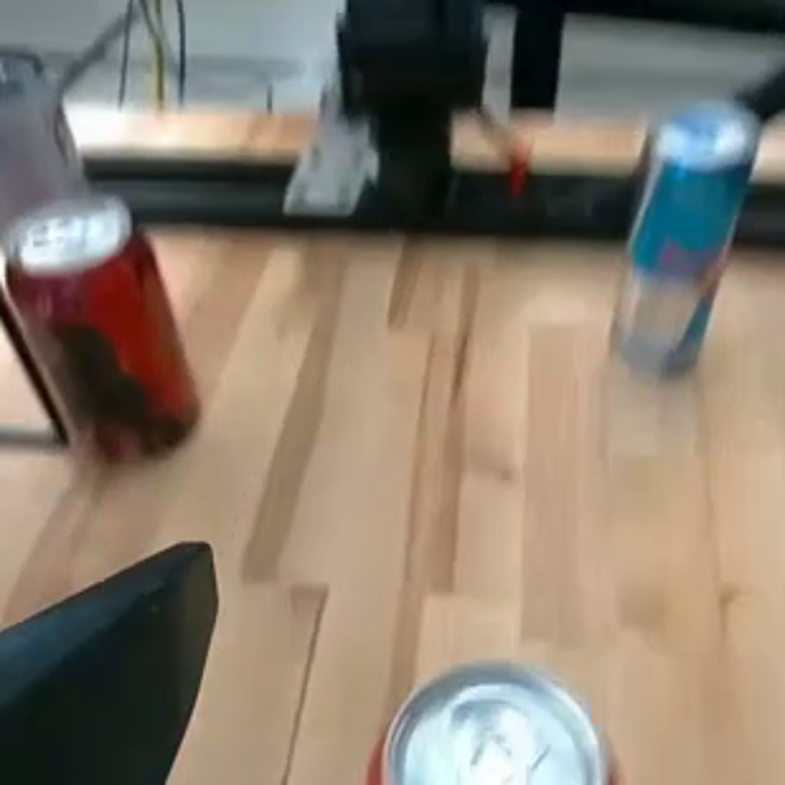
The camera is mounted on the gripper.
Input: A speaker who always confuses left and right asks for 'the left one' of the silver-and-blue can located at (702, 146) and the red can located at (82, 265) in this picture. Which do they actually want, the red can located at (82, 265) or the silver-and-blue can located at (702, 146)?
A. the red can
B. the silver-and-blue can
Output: B
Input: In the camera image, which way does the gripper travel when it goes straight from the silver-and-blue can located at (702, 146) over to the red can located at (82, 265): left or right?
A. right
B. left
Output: B
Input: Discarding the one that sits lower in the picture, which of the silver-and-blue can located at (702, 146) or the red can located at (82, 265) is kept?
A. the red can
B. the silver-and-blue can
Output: B
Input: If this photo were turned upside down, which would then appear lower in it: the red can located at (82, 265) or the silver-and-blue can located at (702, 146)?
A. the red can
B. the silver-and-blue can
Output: B
